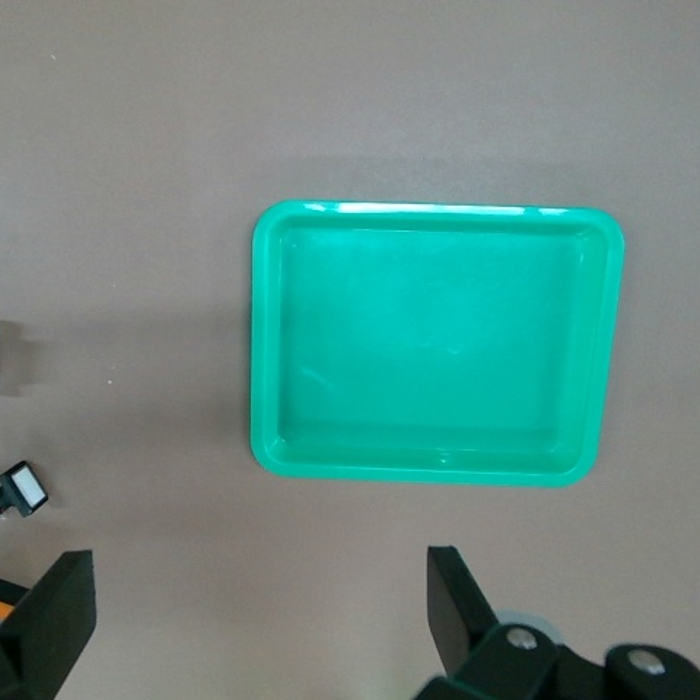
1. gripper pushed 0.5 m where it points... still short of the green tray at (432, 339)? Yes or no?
No
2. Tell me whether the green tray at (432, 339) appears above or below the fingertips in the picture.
Above
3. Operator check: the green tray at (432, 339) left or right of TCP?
right
